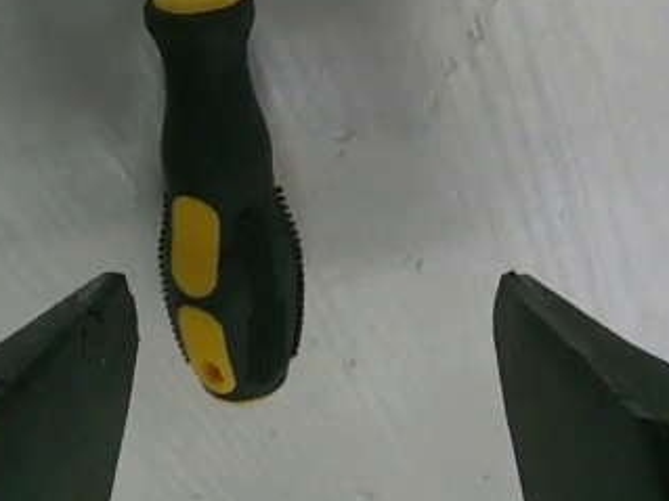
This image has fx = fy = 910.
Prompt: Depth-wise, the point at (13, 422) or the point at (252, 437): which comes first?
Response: The point at (13, 422)

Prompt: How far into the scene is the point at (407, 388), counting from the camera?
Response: About 8.5 in

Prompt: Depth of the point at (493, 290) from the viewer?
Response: About 7.8 in

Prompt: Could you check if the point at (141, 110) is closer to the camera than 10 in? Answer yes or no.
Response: Yes

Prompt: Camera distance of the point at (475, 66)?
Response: About 6.5 in

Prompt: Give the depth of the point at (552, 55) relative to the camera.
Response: About 6.5 in

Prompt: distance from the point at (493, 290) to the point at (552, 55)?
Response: About 2.2 in

